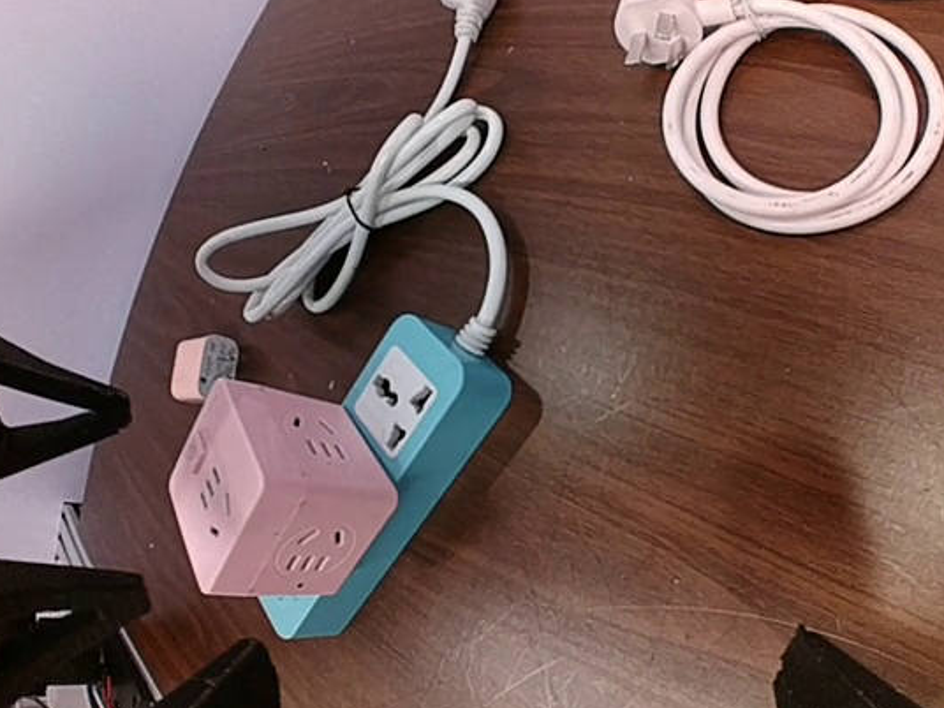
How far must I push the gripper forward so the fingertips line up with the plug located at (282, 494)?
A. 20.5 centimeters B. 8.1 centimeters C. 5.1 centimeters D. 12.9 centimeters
B
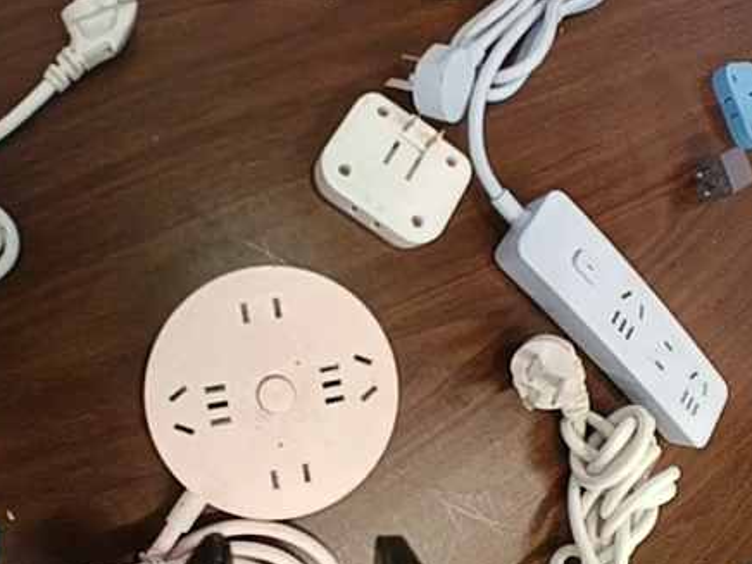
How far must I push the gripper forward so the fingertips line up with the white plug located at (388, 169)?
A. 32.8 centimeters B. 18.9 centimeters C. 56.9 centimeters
B
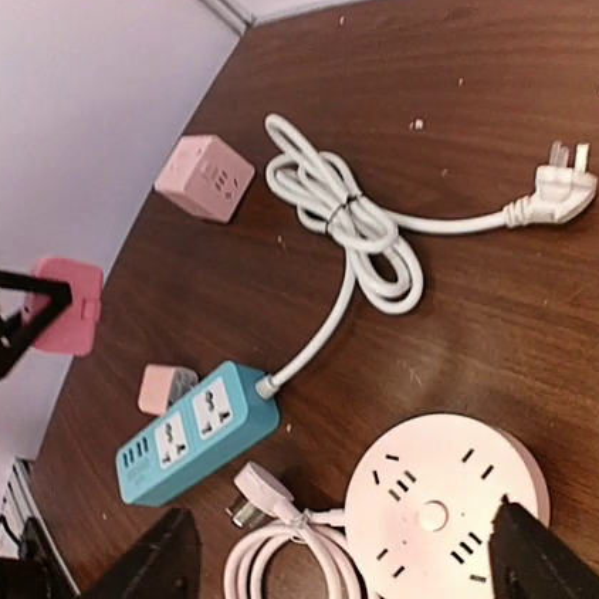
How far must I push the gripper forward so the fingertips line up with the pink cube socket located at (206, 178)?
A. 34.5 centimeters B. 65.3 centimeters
A
